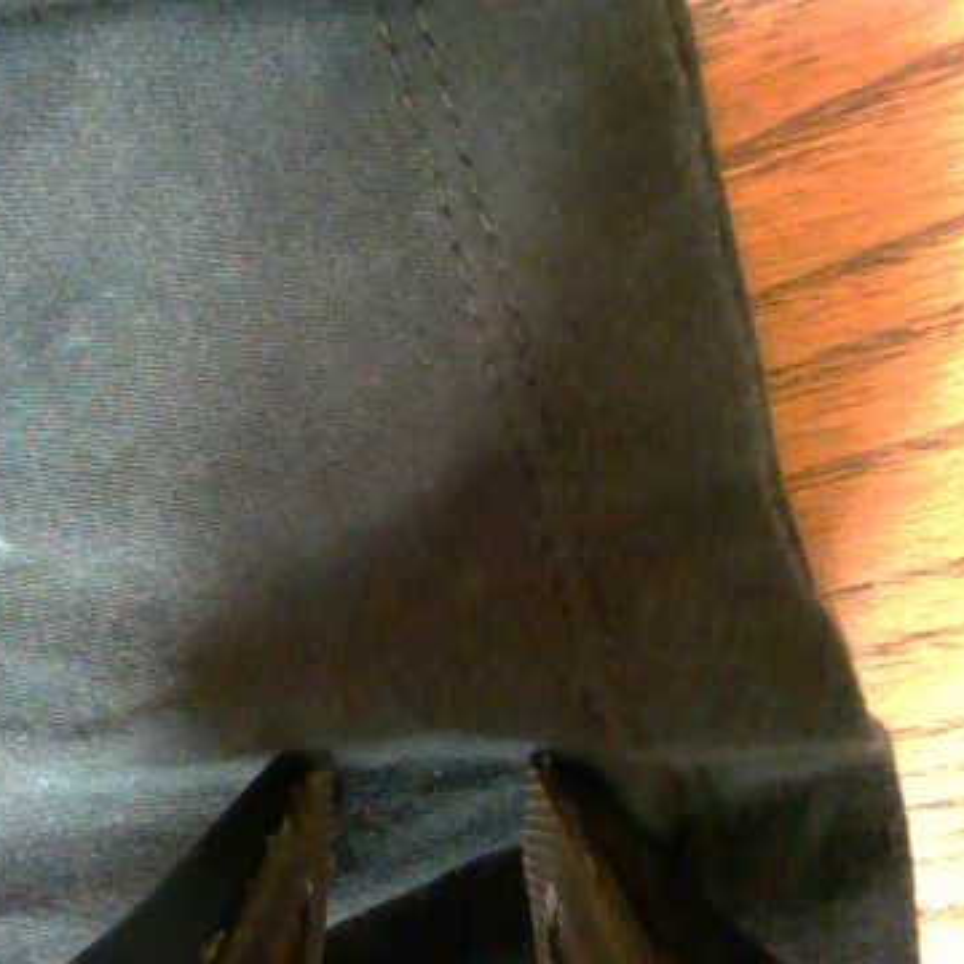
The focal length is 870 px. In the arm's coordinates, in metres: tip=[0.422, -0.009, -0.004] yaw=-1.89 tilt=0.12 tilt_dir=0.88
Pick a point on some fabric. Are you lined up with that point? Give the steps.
Fabric: at (175, 432)
Spot straight below the gripper: (426, 782)
Gap right in the picture ≈ -0.026 m
Gap up in the picture ≈ 0.040 m
Picture right, in the arm's axes = (cos(yaw), sin(yaw)) = (cos(-1.89), sin(-1.89)) = (-0.314, -0.949)
Picture up, in the arm's axes = (-sin(yaw), cos(yaw)) = (0.949, -0.314)
Move = gap right · picture right + gap up · picture up = -0.026 · (-0.314, -0.949) + 0.040 · (0.949, -0.314) = (0.046, 0.012) m
Target = tip + move = (0.422, -0.009) + (0.046, 0.012) = (0.468, 0.003) m
Distance to move = √(0.046² + 0.012²) = 0.048 m
Lined up (within 0.02 m)? 0.048 ≥ 0.02, so no
